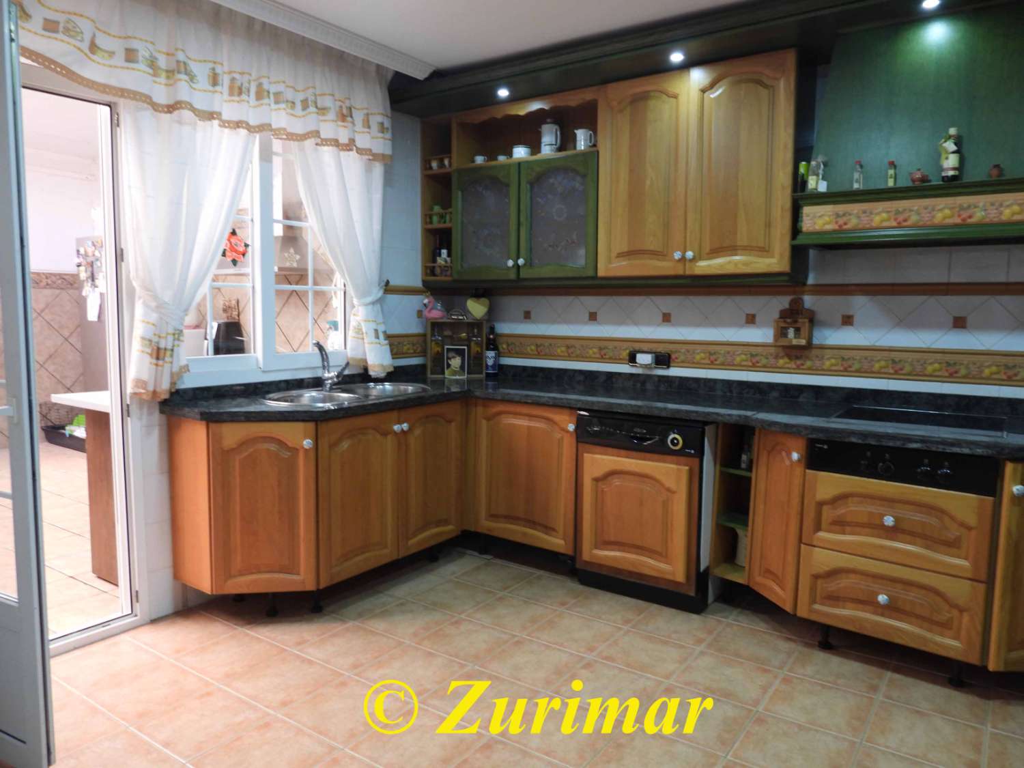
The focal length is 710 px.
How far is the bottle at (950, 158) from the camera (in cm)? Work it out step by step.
Opposite edges: (949, 128), (952, 181)
True size ≈ 19.4 cm
Size in the image = sqrt((952 - 949)^2 + (181 - 128)^2) = 53 px
Depth = focal length * true size / size in the image = 710 * 19.4 / 53 = 259.9 cm
